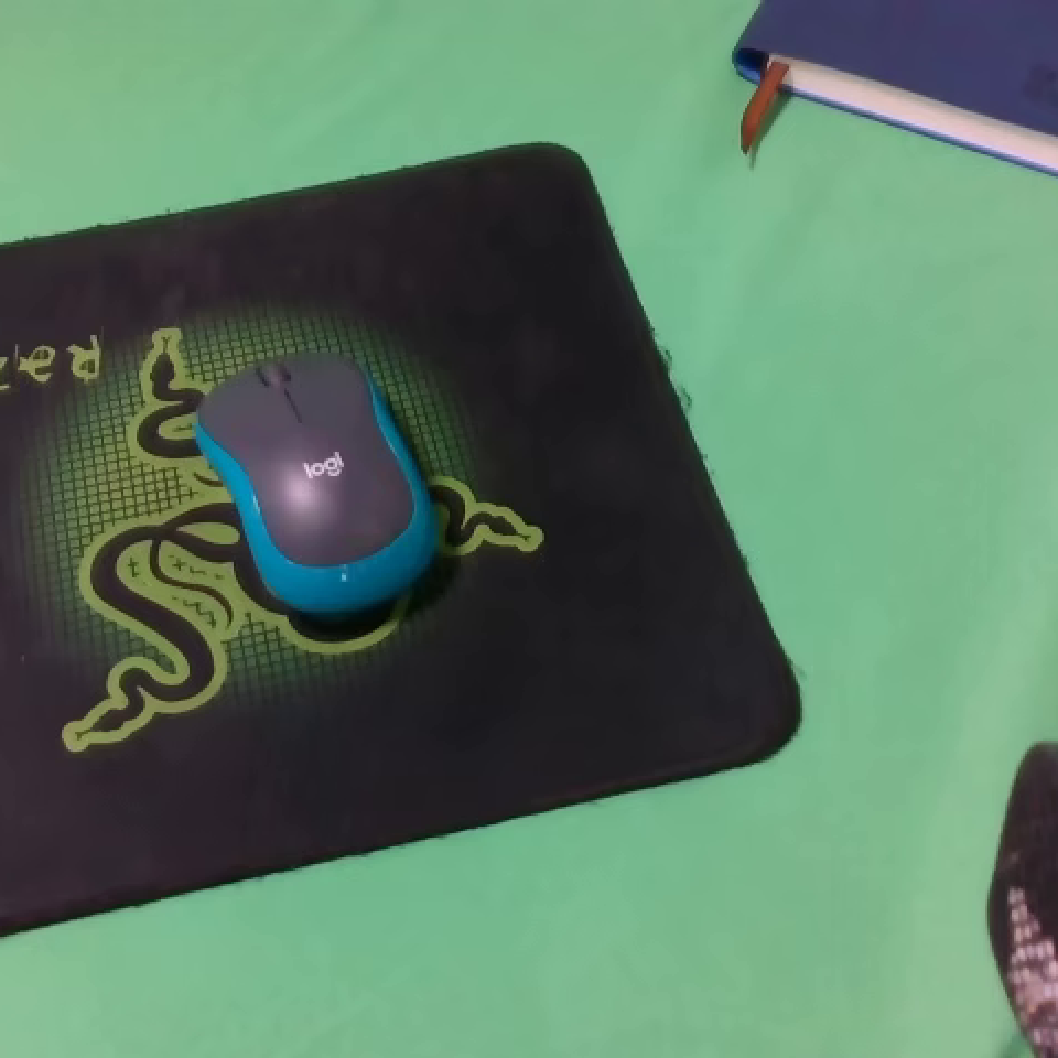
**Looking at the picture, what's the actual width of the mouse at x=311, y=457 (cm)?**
Something like 5.1 centimetres.

